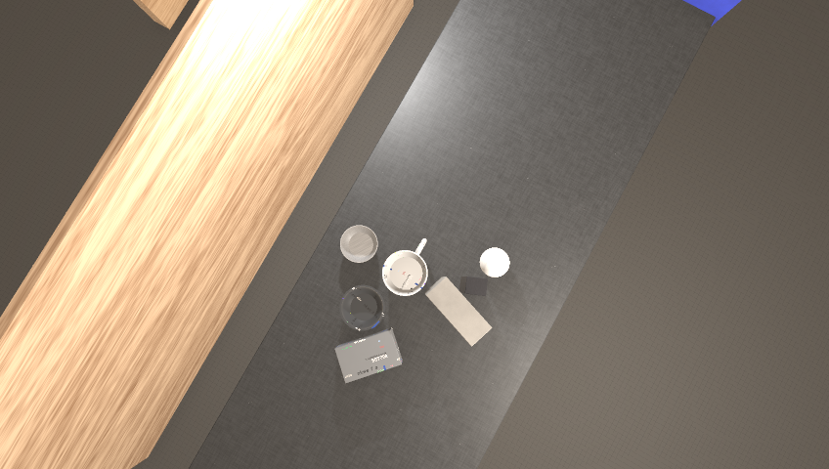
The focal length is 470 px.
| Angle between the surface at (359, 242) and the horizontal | 0 degrees |
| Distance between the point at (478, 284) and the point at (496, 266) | 9.0 cm |
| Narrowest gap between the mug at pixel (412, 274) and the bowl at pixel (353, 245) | 3.6 cm |
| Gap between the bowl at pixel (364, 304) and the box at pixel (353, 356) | 1.4 cm |
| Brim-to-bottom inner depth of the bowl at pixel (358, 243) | 3.8 cm |
